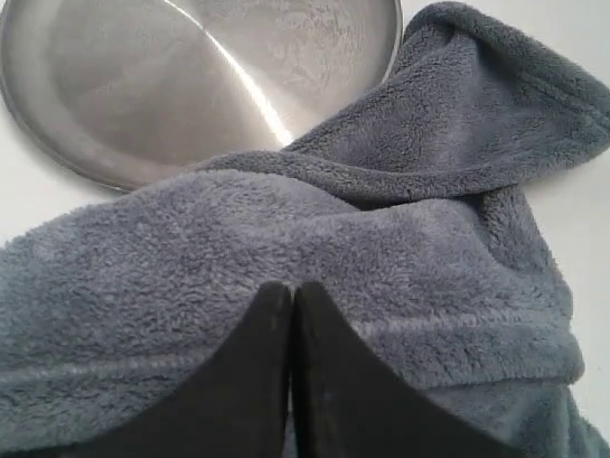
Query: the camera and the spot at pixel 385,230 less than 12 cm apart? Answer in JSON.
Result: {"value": false}
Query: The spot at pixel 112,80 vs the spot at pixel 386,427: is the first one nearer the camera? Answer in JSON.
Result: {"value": false}
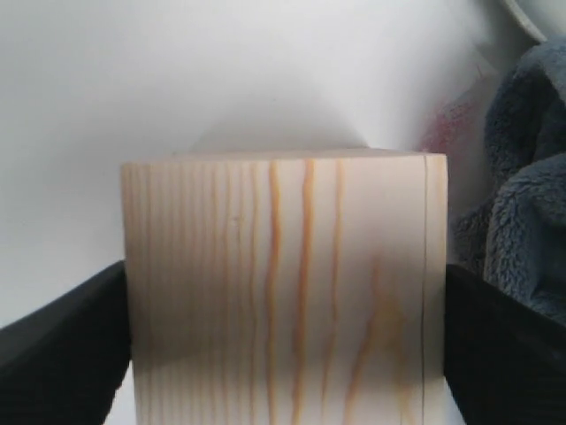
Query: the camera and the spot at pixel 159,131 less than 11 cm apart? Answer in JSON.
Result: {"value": false}
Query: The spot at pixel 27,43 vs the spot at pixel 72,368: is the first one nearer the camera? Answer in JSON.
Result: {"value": false}
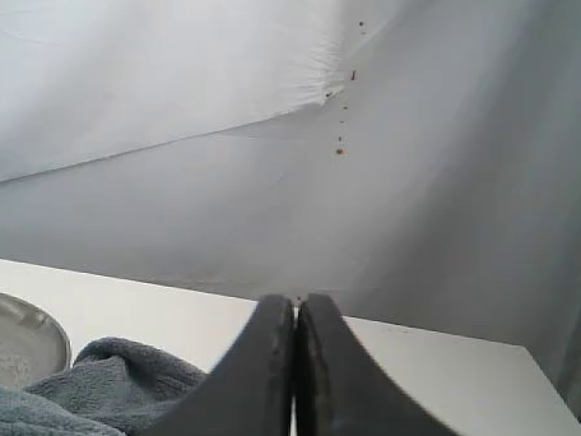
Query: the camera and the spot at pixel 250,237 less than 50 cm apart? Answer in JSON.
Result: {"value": false}
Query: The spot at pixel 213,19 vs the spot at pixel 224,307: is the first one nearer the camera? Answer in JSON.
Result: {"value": false}
